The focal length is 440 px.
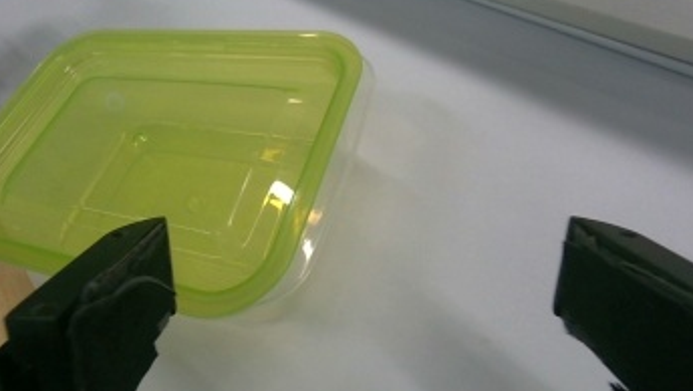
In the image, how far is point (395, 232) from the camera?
0.559 ft

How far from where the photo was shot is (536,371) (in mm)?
136

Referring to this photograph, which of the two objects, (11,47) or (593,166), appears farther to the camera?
(11,47)

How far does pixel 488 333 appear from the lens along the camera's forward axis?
144 mm

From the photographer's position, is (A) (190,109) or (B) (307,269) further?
(A) (190,109)

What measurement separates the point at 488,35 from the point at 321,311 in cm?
15.6

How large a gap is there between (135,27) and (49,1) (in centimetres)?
10.3

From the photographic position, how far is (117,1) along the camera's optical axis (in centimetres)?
30.5

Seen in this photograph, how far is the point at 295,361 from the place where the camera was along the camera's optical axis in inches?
5.92

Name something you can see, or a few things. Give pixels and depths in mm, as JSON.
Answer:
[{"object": "container", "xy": [152, 162], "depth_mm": 207}]

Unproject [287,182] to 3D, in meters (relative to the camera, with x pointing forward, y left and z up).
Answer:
(0.188, 0.026, 0.006)

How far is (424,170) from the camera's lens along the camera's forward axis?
0.602 ft

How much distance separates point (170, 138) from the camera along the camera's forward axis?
21.3 centimetres

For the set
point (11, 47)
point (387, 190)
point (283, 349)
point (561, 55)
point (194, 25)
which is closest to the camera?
point (283, 349)

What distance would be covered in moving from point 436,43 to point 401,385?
162 millimetres

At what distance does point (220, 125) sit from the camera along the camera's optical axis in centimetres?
21.1

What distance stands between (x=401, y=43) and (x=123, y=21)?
192 millimetres

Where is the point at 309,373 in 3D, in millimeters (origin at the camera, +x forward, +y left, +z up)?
(147, 13, -61)
